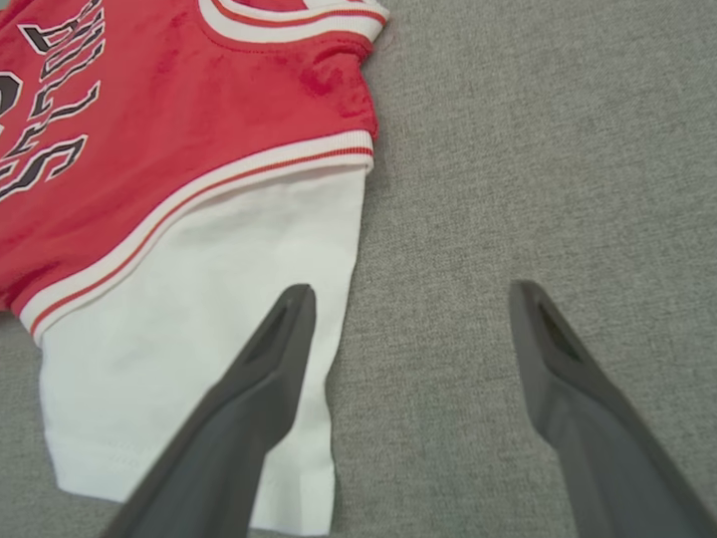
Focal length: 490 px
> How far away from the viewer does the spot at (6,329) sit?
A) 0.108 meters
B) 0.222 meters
B)
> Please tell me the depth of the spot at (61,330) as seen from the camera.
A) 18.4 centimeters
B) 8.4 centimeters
A)
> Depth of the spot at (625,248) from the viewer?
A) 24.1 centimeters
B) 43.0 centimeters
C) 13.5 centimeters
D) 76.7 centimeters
C)
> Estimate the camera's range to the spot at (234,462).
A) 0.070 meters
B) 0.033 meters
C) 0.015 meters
A)
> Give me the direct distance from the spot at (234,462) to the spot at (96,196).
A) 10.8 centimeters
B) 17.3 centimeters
B)
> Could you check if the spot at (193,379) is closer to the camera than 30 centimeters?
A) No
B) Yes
B)
